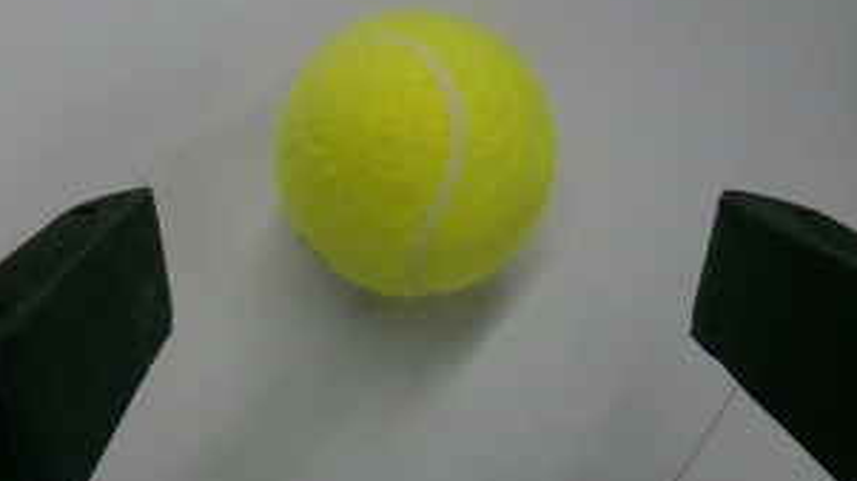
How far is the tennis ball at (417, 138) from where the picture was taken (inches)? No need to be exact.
About 5 inches.
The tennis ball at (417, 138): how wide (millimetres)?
About 60 millimetres.
